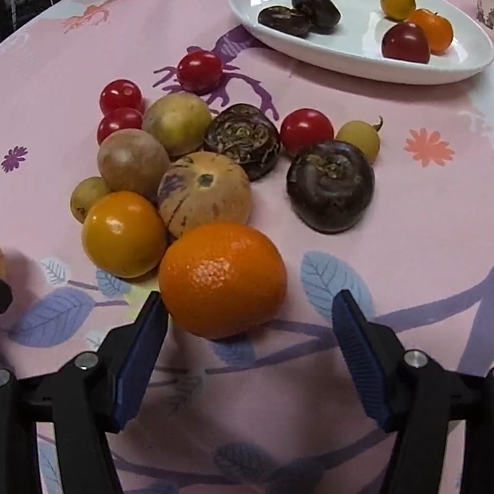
Operator: Assuming the lens faces south, is the dark fruit at pixel 329,178 west or east of the orange at pixel 222,278?
Robot: West.
Operator: To get the dark fruit at pixel 329,178 sliding away from the orange at pixel 222,278, which side of it do I hit, left or right, camera view?
Robot: Left.
